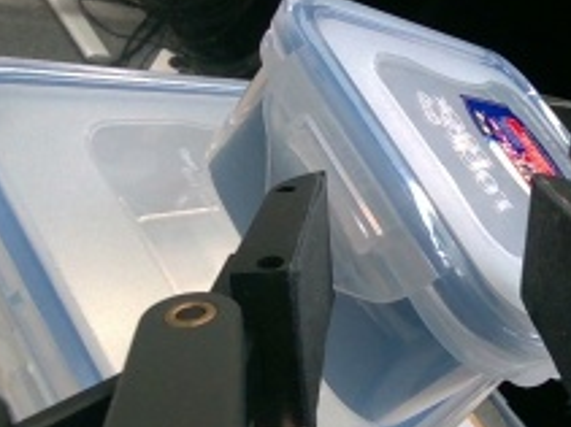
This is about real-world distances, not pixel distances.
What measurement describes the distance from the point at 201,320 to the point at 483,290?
53mm

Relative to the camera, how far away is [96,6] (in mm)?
1864

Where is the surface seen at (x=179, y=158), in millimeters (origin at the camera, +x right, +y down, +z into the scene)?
(-27, -14, 162)

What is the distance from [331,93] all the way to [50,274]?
64 millimetres

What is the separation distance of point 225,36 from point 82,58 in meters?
0.38

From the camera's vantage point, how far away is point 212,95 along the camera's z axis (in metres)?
0.19

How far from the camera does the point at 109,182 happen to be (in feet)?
0.47

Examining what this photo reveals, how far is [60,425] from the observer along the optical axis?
0.07m

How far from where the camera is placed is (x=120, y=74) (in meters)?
0.17

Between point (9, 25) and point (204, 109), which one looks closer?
point (204, 109)

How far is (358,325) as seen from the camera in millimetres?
131

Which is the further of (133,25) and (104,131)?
(133,25)

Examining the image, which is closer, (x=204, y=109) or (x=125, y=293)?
(x=125, y=293)

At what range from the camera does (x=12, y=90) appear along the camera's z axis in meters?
0.15

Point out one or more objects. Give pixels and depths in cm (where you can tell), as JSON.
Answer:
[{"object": "larger box", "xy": [47, 185], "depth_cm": 13.4}, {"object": "small box", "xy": [412, 168]}]

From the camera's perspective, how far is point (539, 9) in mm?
1046

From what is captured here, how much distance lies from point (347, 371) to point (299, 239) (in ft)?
0.19

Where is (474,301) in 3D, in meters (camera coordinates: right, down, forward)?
(0.034, 0.016, 0.101)
